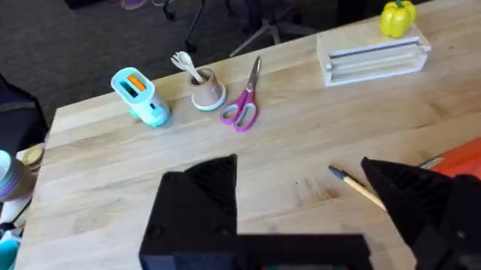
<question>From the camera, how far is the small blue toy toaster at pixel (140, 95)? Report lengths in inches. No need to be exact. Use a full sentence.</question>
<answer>The camera sees the small blue toy toaster at pixel (140, 95) at a depth of 21 inches.</answer>
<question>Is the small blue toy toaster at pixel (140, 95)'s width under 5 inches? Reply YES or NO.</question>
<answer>YES</answer>
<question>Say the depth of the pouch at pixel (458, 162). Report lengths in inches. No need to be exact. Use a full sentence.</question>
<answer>The distance from the camera to the pouch at pixel (458, 162) is 14 inches.</answer>
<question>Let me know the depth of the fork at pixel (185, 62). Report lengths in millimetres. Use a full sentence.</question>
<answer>The camera is separated from the fork at pixel (185, 62) by 550 millimetres.</answer>
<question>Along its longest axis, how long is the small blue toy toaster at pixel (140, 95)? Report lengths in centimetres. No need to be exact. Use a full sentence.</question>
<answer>The estimate for the length of the small blue toy toaster at pixel (140, 95) is 15 centimetres.</answer>
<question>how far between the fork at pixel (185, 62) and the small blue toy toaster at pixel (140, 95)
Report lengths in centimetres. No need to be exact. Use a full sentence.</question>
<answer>A straight line from the fork at pixel (185, 62) to the small blue toy toaster at pixel (140, 95) would be 11 centimetres long.</answer>
